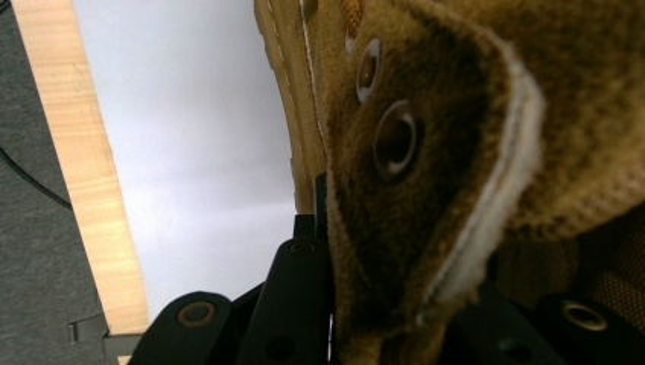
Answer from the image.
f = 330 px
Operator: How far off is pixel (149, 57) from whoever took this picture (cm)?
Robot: 24.6 cm
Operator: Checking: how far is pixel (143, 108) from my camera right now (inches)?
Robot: 9.9 in
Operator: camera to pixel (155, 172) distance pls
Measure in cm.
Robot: 26.4 cm
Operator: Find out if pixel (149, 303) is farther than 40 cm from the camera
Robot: no
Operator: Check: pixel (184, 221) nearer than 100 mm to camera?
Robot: no
